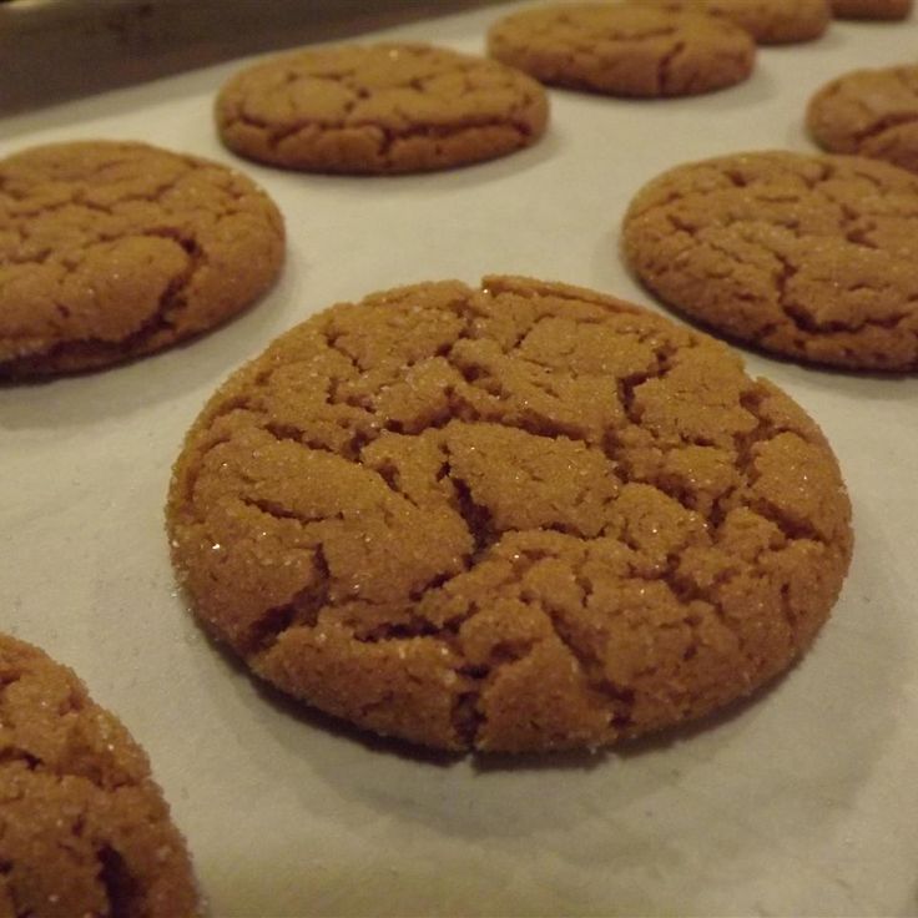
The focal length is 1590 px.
What is the distance between the camera and the golden brown cookie at (507, 516)? A rough figure will do. Around 173 millimeters.
How much distance separates the camera from the spot at pixel (689, 548)? A rough figure will do. Around 171 millimeters.
how far the spot at pixel (766, 463) from the golden brown cookie at (507, 516)
A rough figure will do. Around 32 millimeters.
depth of the spot at pixel (766, 463)
A rough figure will do. Around 182 millimeters.
What's the spatial distance between the spot at pixel (689, 548) and the spot at pixel (848, 386)? A rough figure will do. Around 58 millimeters.
